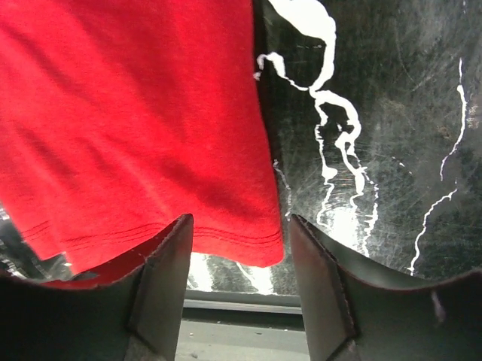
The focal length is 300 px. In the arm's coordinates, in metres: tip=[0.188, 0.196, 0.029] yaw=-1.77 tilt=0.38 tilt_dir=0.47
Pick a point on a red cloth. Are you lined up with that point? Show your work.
Red cloth: pixel (132, 129)
Spot straight below the gripper: (244, 211)
Error right in the picture ≈ -0.054 m
Error up in the picture ≈ 0.042 m
Picture right, in the arm's axes = (cos(yaw), sin(yaw)) = (cos(-1.77), sin(-1.77)) = (-0.198, -0.980)
Picture up, in the arm's axes = (-sin(yaw), cos(yaw)) = (0.980, -0.198)
Move = error right · picture right + error up · picture up = -0.054 · (-0.198, -0.980) + 0.042 · (0.980, -0.198) = (0.052, 0.045) m
Target = tip + move = (0.188, 0.196) + (0.052, 0.045) = (0.240, 0.241) m
Distance to move = √(0.052² + 0.045²) = 0.069 m
Lined up (within 0.02 m)? 0.069 ≥ 0.02, so no
